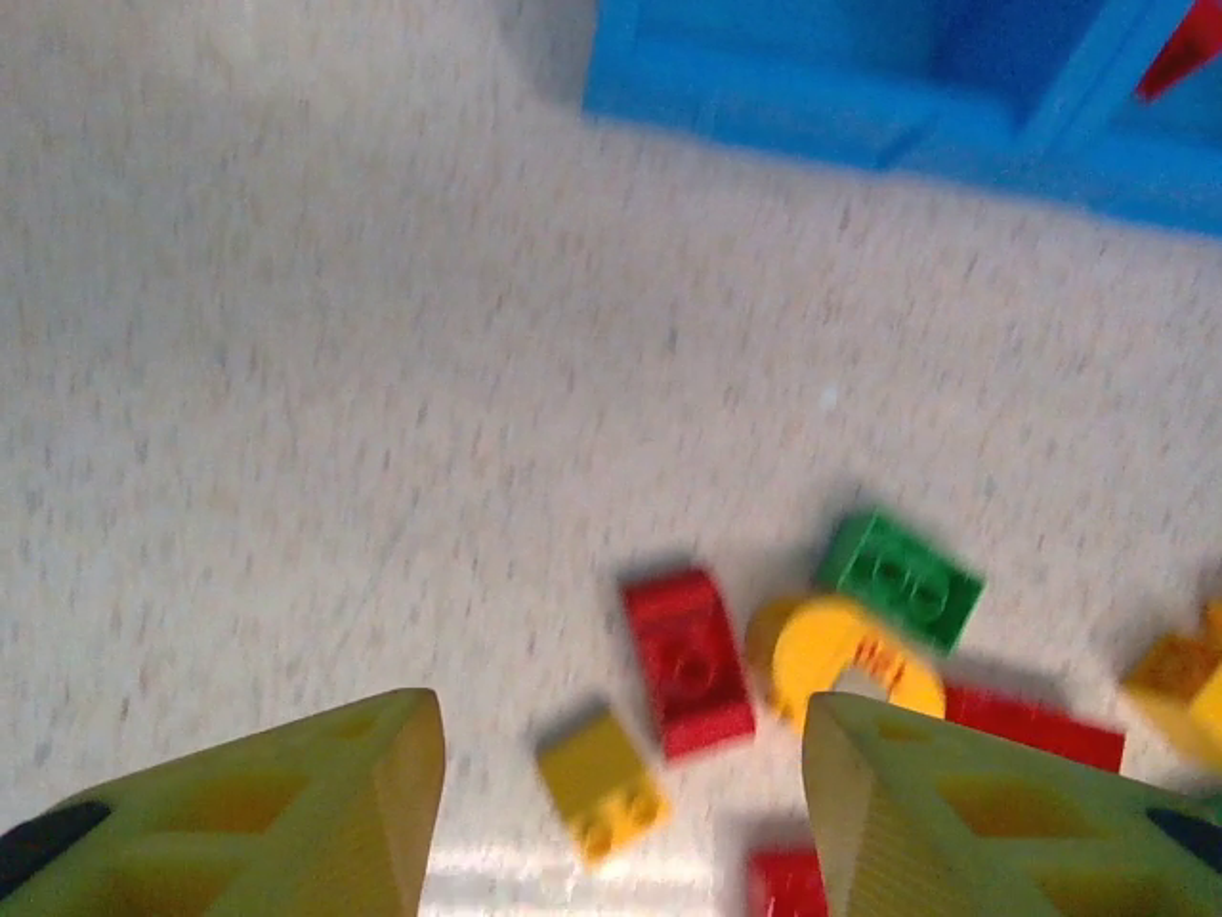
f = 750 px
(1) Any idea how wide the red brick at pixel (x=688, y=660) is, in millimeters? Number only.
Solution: 32
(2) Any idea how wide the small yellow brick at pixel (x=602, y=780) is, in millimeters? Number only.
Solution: 31
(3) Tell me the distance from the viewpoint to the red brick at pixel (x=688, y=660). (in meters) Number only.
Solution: 0.245
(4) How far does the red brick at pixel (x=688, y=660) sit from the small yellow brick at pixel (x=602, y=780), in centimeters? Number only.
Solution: 4.6
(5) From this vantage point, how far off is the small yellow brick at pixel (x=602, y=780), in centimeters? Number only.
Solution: 23.4
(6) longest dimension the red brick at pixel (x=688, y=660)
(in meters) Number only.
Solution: 0.059
